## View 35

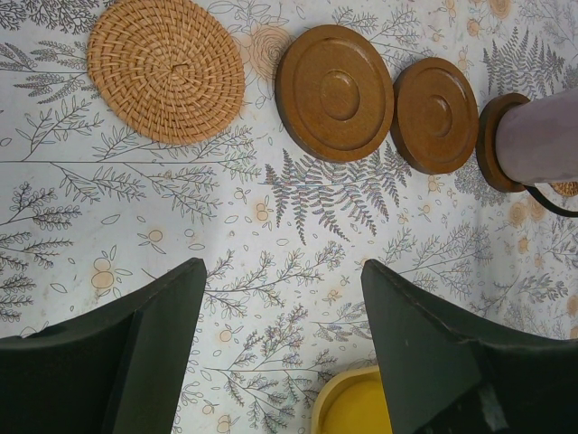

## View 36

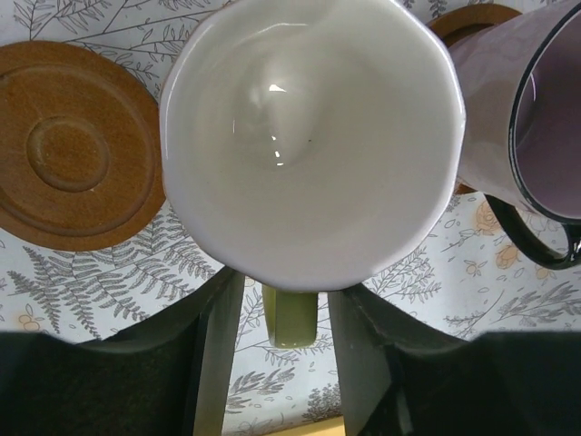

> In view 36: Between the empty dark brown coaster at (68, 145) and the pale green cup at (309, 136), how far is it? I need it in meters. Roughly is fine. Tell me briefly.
approx 0.15 m
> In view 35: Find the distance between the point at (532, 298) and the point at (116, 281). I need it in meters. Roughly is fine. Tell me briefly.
That's roughly 0.46 m.
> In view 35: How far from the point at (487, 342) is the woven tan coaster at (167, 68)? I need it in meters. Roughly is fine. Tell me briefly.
My estimate is 0.24 m.
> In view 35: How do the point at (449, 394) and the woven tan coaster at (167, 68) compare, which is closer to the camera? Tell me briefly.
The point at (449, 394).
